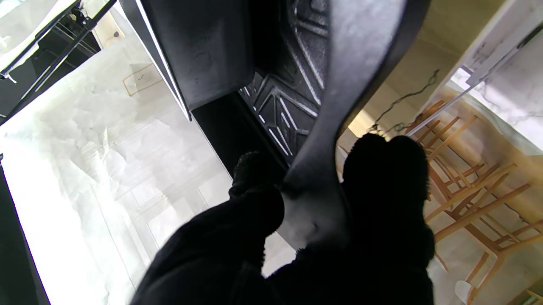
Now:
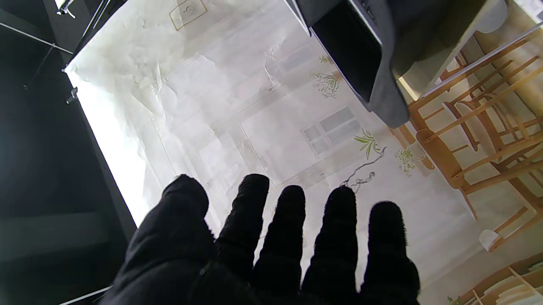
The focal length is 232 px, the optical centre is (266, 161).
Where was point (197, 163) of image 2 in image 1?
[145, 236]
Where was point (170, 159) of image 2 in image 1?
[112, 233]
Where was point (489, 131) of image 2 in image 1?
[436, 182]
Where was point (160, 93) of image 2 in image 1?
[106, 158]
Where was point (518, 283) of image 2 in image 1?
out of view
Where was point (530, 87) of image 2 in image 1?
[460, 141]
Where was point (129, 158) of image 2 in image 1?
[57, 236]
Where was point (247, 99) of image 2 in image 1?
[205, 162]
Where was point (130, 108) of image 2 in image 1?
[67, 176]
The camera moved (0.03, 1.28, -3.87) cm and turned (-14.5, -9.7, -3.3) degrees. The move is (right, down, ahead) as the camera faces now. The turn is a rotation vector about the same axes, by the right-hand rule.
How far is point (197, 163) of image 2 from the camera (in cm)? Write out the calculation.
In image 1: (145, 236)
Lens distortion: small
Without the rotation = (145, 236) rotated by (14.5, 9.7, 3.3) degrees = (193, 167)
Shift in x = 193 - 197 = -4 px, too small to triangulate
Depth by eye ≈ 73.0 cm
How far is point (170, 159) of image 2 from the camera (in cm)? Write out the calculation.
In image 1: (112, 233)
Lens distortion: small
Without the rotation = (112, 233) rotated by (14.5, 9.7, 3.3) degrees = (166, 162)
Shift in x = 166 - 170 = -4 px, too small to triangulate
Depth by eye ≈ 76.3 cm
